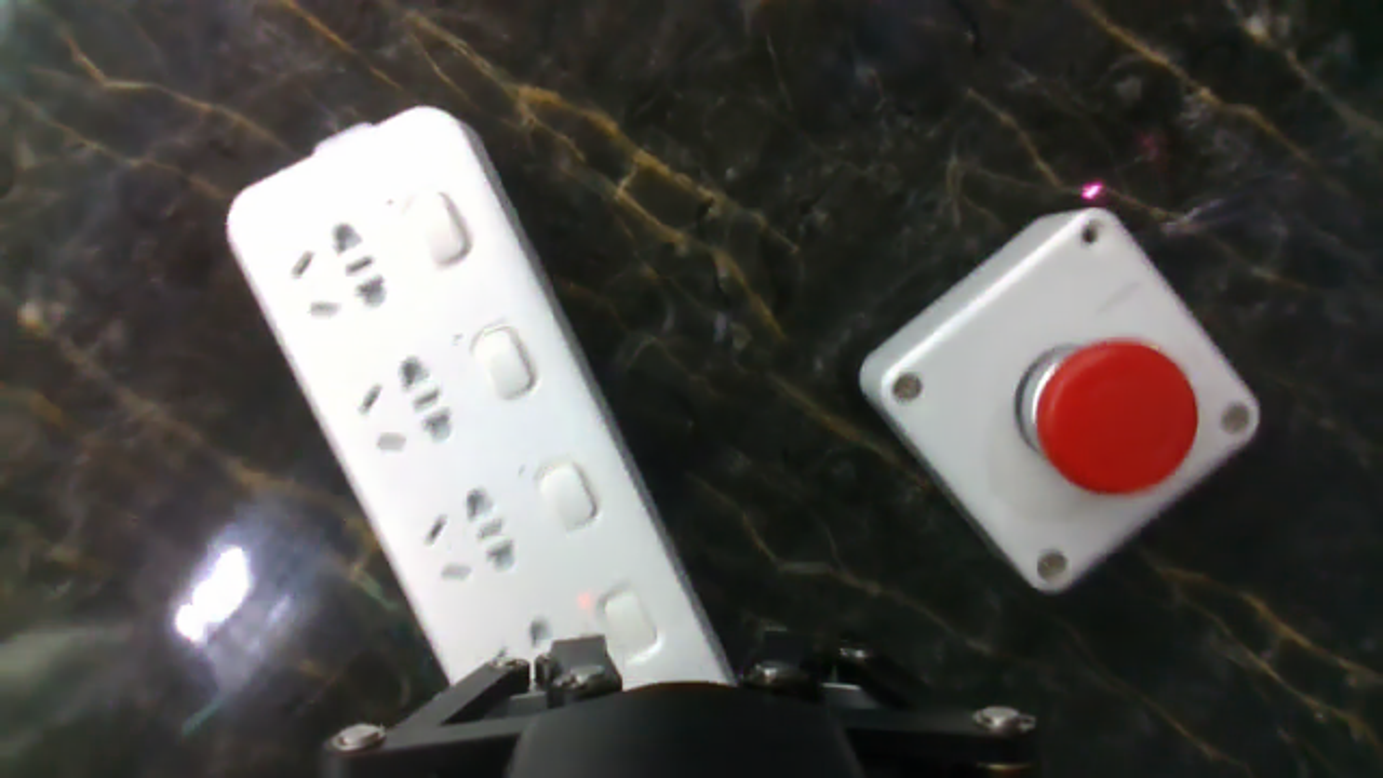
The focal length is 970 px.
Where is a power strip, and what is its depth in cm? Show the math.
Location: (385, 258)
Edges: (357, 492), (590, 379)
Apparent size = sqrt((590 - 357)^2 + (492 - 379)^2) = 259 px
Real size: about 7.5 cm
Distance from the camera = focal length * real size / apparent size = 970 * 7.5 / 259 = 28.1 cm
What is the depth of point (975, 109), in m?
0.302
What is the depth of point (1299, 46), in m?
0.301
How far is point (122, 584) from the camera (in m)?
0.314
